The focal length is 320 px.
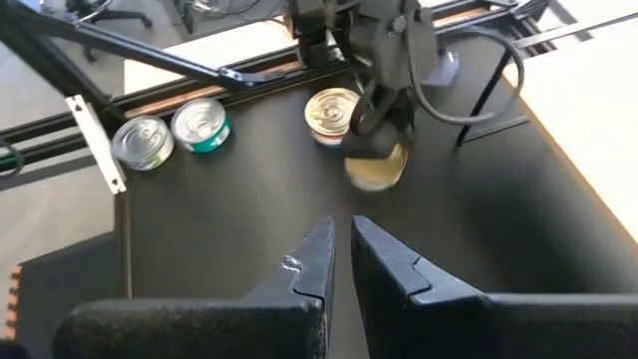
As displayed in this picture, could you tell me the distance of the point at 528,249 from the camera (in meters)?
0.413

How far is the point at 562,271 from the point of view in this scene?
0.397m

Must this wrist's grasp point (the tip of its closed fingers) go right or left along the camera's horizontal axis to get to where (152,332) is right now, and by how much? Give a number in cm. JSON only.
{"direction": "left", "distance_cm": 2.8}

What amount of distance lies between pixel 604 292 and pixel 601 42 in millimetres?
291

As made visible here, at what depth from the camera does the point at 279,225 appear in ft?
1.506

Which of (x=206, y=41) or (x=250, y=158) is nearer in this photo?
(x=250, y=158)

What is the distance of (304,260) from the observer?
7.3cm

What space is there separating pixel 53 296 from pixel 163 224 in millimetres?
1167

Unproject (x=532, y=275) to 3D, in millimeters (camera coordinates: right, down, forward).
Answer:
(265, 120, 398)

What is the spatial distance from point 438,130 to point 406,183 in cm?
11.0

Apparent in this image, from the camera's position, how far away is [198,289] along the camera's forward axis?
42.9 cm

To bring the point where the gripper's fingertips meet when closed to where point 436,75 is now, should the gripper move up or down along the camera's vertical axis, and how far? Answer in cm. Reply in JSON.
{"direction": "up", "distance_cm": 13.1}

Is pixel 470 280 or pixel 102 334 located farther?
pixel 470 280

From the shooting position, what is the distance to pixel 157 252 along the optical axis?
0.457 meters

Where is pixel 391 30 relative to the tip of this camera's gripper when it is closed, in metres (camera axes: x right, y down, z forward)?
(0.050, -0.142, 0.161)

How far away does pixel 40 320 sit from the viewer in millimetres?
1200

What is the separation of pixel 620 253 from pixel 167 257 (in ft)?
1.934

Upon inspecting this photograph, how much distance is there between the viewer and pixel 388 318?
6.9 centimetres

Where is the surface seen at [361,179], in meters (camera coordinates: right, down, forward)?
(0.062, 0.002, 0.473)

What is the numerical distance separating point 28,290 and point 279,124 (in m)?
1.396

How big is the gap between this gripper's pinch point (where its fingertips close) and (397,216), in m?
0.356

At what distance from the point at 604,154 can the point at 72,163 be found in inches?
76.74

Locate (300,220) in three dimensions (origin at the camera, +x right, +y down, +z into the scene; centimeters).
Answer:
(-2.6, 5.9, 45.9)

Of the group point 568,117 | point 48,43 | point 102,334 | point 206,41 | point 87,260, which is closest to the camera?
point 102,334

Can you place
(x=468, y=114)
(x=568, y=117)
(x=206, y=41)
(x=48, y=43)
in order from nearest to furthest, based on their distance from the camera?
1. (x=568, y=117)
2. (x=48, y=43)
3. (x=468, y=114)
4. (x=206, y=41)

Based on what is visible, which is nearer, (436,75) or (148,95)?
(436,75)

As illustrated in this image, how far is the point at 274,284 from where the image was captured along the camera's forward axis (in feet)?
0.207
